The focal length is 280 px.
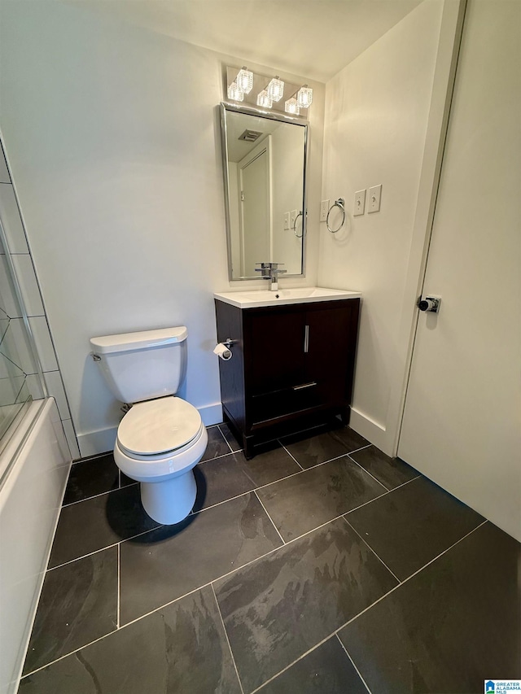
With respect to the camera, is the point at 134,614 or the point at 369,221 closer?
the point at 134,614

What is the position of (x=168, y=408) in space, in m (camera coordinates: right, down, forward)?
(-0.44, 0.30, 1.32)

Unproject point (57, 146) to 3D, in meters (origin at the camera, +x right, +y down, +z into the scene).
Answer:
(-0.91, -0.90, 1.24)

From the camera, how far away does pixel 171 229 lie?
151 cm

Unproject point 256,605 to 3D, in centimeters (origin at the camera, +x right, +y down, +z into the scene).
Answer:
(-1, 86, 92)

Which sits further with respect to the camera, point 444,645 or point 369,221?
point 369,221

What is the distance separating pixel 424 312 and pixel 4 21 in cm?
213

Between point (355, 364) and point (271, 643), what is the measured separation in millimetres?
1330

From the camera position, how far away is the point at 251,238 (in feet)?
5.63

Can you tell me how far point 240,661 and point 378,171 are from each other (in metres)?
2.01

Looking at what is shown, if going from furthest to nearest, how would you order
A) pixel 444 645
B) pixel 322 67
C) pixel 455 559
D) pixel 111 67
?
pixel 322 67
pixel 111 67
pixel 455 559
pixel 444 645

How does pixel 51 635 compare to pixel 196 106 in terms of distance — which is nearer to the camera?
pixel 51 635

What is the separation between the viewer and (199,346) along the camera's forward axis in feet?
5.75

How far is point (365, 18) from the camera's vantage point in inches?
47.6

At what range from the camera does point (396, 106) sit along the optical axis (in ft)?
4.20

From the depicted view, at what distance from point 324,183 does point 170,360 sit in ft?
4.80

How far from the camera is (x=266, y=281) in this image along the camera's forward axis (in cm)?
184

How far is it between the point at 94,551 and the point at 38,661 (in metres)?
0.32

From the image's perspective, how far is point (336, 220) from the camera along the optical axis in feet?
5.65

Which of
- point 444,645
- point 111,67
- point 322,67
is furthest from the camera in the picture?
point 322,67

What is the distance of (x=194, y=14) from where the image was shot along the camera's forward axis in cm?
119

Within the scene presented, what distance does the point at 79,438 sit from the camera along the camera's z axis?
1.58 meters

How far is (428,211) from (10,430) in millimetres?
2003
